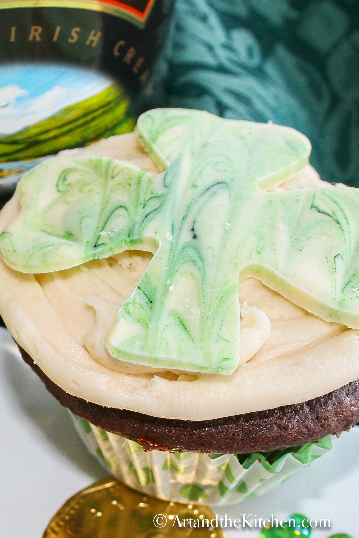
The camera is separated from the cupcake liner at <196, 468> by 0.18 m.
